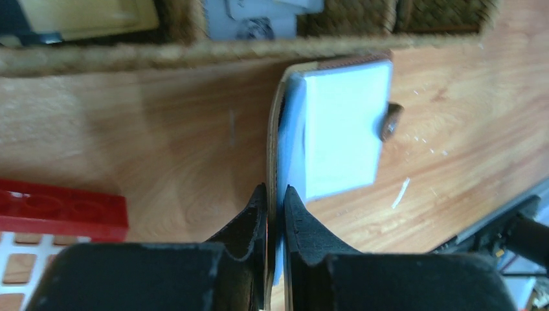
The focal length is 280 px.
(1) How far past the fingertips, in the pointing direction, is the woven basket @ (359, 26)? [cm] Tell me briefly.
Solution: The woven basket @ (359, 26): 8 cm.
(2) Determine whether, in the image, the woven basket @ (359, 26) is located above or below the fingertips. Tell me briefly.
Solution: The woven basket @ (359, 26) appears above the fingertips in the image.
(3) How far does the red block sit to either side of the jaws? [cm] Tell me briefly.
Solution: 10 cm left to line up with the red block.
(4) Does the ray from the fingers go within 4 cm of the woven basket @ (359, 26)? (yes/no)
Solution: no
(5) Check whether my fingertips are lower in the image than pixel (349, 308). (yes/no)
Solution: No.
